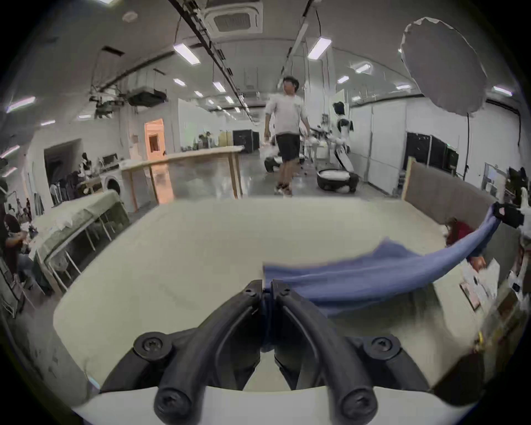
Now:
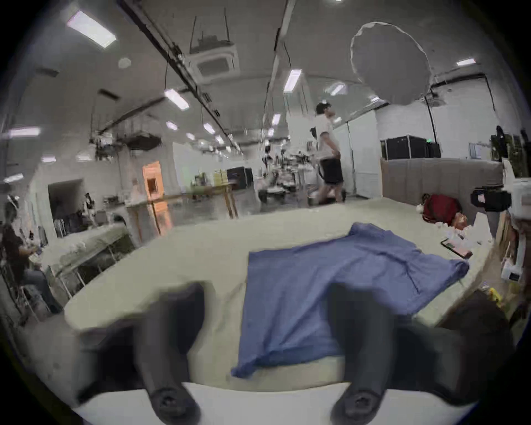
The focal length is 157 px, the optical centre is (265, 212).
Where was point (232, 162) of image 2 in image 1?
[239, 123]
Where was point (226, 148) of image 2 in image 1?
[235, 108]
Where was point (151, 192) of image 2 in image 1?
[152, 150]
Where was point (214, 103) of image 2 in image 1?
[228, 61]
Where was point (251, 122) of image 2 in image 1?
[265, 84]
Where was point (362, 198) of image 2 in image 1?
[375, 188]
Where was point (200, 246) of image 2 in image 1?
[196, 239]
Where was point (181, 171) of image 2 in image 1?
[184, 130]
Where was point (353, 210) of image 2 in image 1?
[376, 214]
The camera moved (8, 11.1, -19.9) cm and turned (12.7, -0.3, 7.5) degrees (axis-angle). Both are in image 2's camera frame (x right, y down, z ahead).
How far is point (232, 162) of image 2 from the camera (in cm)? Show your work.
Same point in image 1: (239, 123)
Lens distortion: too large to triangulate
Depth by eye ≈ 837.3 cm
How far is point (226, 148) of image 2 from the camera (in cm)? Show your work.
Same point in image 1: (235, 108)
Lens distortion: too large to triangulate
Depth by eye ≈ 814.3 cm
